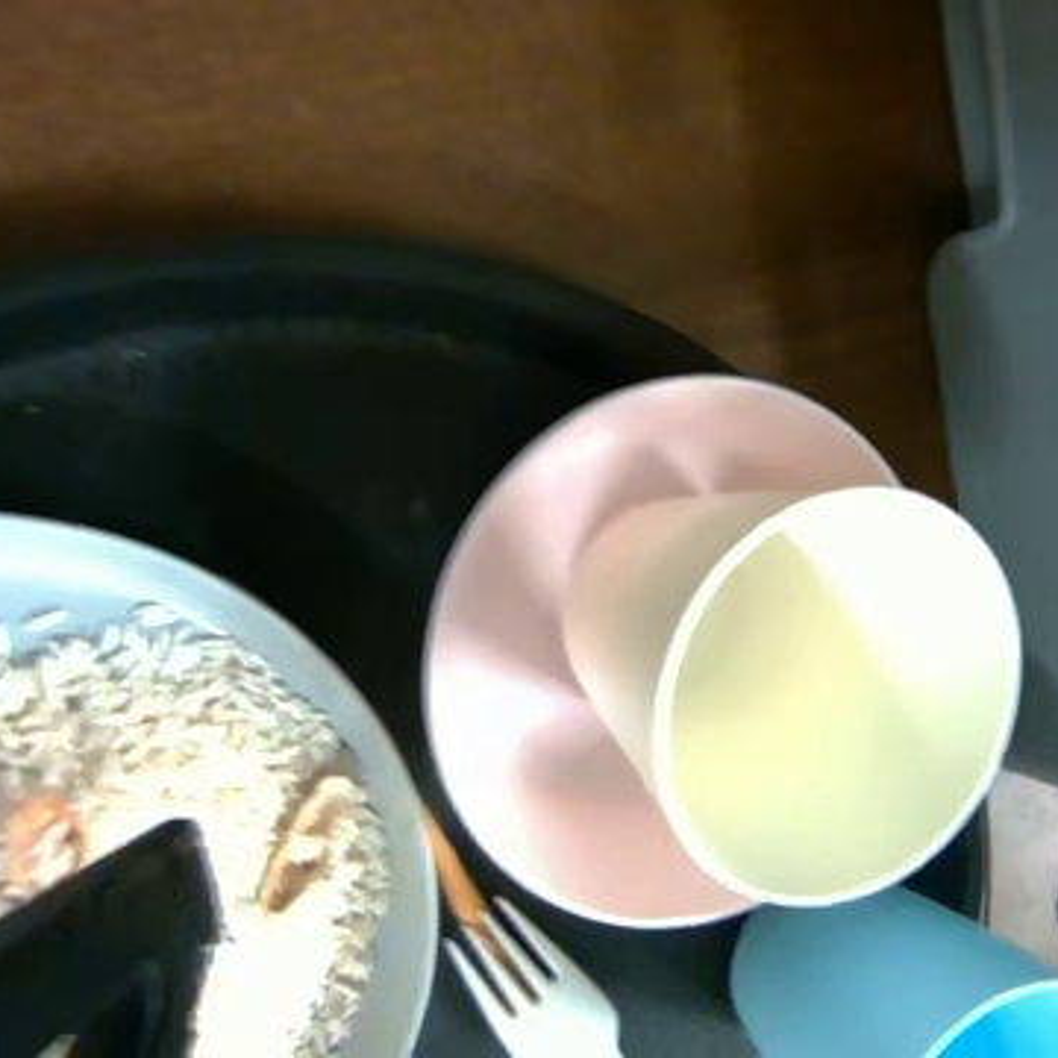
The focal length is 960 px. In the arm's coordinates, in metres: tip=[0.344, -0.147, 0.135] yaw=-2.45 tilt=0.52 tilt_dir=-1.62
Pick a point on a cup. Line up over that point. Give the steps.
Cup: at (836, 692)
Spot straight below the gripper: (457, 661)
Error right in the picture ≈ 0.079 m
Error up in the picture ≈ -0.010 m
Picture right, in the arm's axes = (cos(yaw), sin(yaw)) = (cos(-2.45), sin(-2.45)) = (-0.770, -0.638)
Picture up, in the arm's axes = (-sin(yaw), cos(yaw)) = (0.638, -0.770)
Move = error right × picture right + error up × picture up = 0.079 × (-0.770, -0.638) + (-0.010) × (0.638, -0.770) = (-0.067, -0.043) m
New position = tip + move = (0.344, -0.147) + (-0.067, -0.043) = (0.277, -0.190) m
Distance to move = √((-0.067)² + (-0.043)²) = 0.080 m
Lined up to begin with (within 0.02 m)? 0.080 ≥ 0.02, so no
